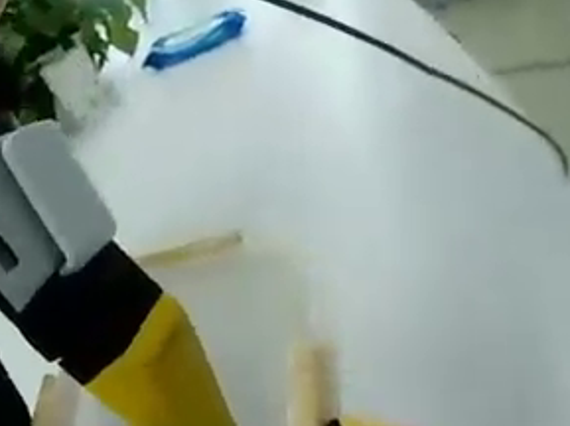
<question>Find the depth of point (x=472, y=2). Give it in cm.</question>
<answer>Approximately 248.1 cm.</answer>
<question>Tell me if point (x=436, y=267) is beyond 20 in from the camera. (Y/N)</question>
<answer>N.</answer>
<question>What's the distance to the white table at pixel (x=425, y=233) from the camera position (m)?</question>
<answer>Depth: 0.245 m.</answer>
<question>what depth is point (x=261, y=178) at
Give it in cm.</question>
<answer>Point (x=261, y=178) sits about 33.5 cm away.</answer>
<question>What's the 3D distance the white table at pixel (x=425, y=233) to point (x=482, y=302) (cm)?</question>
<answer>Approximately 6.0 cm.</answer>
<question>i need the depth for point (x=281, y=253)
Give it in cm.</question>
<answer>26.9 cm.</answer>
